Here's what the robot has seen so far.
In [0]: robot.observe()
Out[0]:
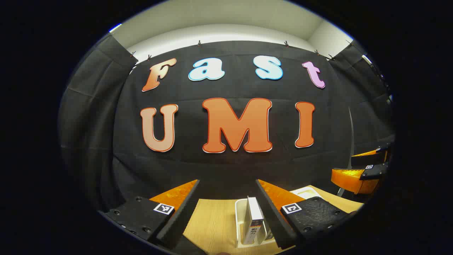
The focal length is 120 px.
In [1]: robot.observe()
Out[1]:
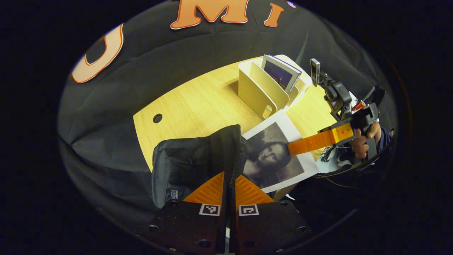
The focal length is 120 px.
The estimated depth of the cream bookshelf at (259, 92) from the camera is 0.363 m.
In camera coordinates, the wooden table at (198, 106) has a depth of 0.504 m.
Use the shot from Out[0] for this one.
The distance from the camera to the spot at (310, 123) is 0.535 m.
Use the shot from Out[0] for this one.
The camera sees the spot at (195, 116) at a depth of 0.592 m.
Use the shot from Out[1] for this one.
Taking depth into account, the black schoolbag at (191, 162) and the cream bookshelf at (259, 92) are 0.351 m apart.
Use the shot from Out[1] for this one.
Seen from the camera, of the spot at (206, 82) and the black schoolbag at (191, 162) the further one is the spot at (206, 82).
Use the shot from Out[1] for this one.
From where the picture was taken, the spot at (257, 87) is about 0.349 m away.
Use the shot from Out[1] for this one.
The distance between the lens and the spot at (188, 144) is 0.365 m.
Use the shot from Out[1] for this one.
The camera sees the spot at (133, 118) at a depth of 0.485 m.
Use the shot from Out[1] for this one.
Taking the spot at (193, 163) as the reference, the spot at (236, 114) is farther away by 0.148 m.
